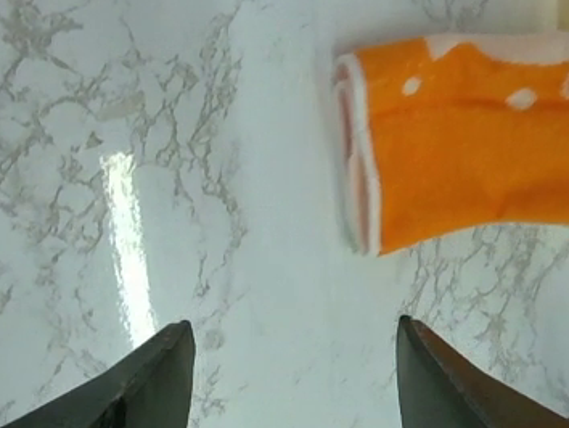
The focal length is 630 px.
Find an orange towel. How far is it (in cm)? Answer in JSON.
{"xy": [548, 129], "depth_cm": 37.0}
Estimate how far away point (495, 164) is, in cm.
38.7
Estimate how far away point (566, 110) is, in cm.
36.2
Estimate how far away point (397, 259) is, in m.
0.415
